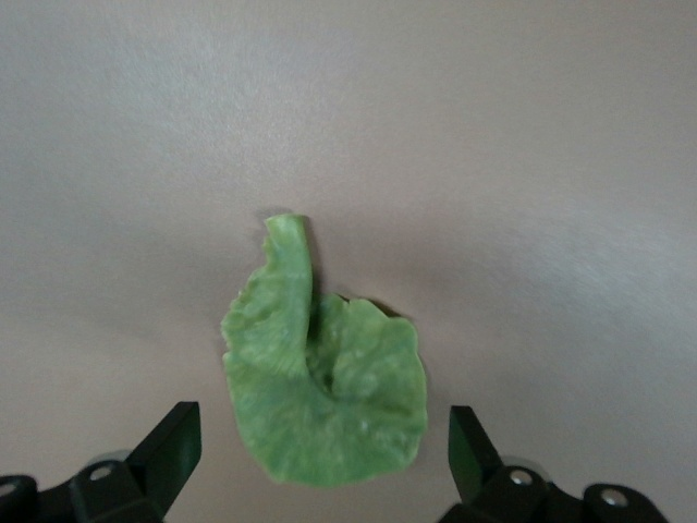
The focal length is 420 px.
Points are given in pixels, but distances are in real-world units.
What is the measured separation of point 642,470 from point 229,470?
0.738ft

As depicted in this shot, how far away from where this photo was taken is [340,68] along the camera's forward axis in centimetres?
18.9

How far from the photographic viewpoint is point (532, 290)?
0.682 feet

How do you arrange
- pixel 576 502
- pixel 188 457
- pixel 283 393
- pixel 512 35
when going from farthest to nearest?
pixel 283 393
pixel 512 35
pixel 188 457
pixel 576 502

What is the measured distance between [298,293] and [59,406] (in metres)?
0.15

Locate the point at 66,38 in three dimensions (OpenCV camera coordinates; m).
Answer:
(-0.129, -0.103, 0.189)

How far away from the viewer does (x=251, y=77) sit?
19.1 centimetres

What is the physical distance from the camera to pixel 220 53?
18.9 cm

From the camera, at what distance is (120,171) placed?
20.0cm

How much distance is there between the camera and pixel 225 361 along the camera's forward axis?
21.3 centimetres

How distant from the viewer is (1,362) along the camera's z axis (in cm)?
22.1

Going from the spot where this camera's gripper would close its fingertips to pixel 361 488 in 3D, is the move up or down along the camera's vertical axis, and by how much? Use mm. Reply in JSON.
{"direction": "down", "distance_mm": 61}

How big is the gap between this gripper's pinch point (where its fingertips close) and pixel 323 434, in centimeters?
6.4

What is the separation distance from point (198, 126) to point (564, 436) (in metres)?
0.24

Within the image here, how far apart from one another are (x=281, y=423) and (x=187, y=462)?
0.275 feet

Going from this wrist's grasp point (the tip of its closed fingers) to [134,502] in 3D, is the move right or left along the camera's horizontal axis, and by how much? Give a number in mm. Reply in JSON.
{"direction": "left", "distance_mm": 39}

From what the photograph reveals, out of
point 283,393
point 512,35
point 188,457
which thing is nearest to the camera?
point 188,457

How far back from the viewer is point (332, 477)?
9.04 inches

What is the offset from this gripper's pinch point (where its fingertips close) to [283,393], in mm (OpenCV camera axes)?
(-25, 3, 51)

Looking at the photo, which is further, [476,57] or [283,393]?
[283,393]

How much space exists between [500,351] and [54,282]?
0.23 meters

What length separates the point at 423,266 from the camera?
20.7 cm

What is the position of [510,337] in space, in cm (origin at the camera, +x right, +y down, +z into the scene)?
(8.0, 3.6, 21.3)

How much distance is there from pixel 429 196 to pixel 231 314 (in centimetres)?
11.1

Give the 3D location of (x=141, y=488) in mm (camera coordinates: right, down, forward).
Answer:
(-56, 60, 112)

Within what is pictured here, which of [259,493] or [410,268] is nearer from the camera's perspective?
[410,268]

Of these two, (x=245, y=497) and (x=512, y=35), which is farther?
(x=245, y=497)
